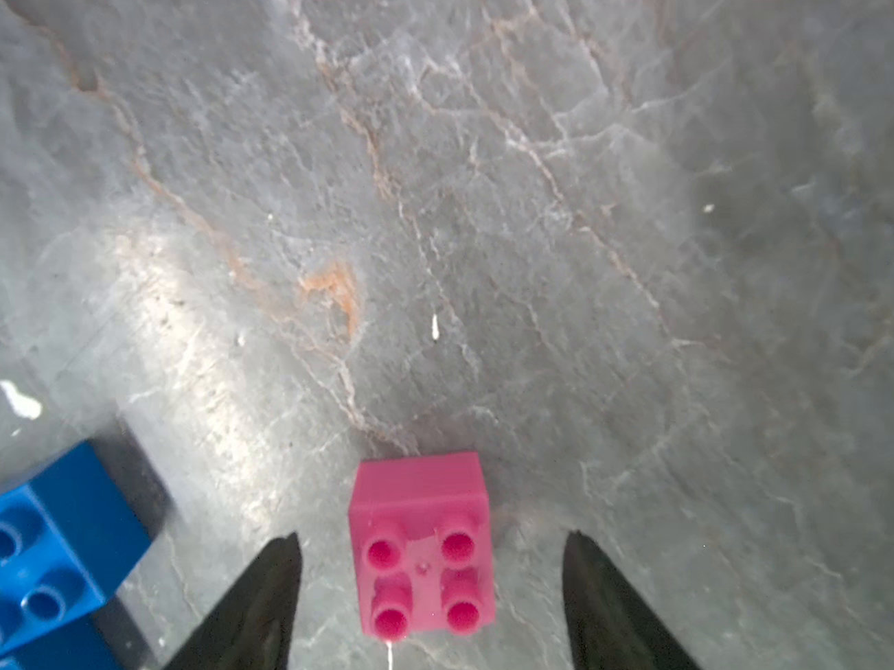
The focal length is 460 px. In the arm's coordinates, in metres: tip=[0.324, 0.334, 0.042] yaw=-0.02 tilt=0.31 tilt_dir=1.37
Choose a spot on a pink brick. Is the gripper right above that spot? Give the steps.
Pink brick: at (419, 505)
Going straight down, the gripper lands at: (435, 537)
Offset right in the picture ≈ -0.004 m
Offset up in the picture ≈ 0.005 m
Picture right, in the arm's axes = (cos(yaw), sin(yaw)) = (cos(-0.02), sin(-0.02)) = (1.000, -0.020)
Picture up, in the arm's axes = (-sin(yaw), cos(yaw)) = (0.020, 1.000)
Move = offset right × picture right + offset up × picture up = -0.004 × (1.000, -0.020) + 0.005 × (0.020, 1.000) = (-0.004, 0.005) m
Goal = tip + move = (0.324, 0.334) + (-0.004, 0.005) = (0.320, 0.339) m
Length of the move = √((-0.004)² + 0.005²) = 0.006 m
Lined up (within 0.02 m)? 0.006 < 0.02, so yes
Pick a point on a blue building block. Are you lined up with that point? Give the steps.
Blue building block: at (16, 568)
Going straight down, the gripper lands at: (435, 537)
Offset right in the picture ≈ -0.094 m
Offset up in the picture ≈ -0.008 m
Picture right, in the arm's axes = (cos(yaw), sin(yaw)) = (cos(-0.02), sin(-0.02)) = (1.000, -0.020)
Picture up, in the arm's axes = (-sin(yaw), cos(yaw)) = (0.020, 1.000)
Move = offset right × picture right + offset up × picture up = -0.094 × (1.000, -0.020) + (-0.008) × (0.020, 1.000) = (-0.094, -0.006) m
Goal = tip + move = (0.324, 0.334) + (-0.094, -0.006) = (0.230, 0.328) m
Length of the move = √((-0.094)² + (-0.006)²) = 0.094 m
Lined up (within 0.02 m)? 0.094 ≥ 0.02, so no
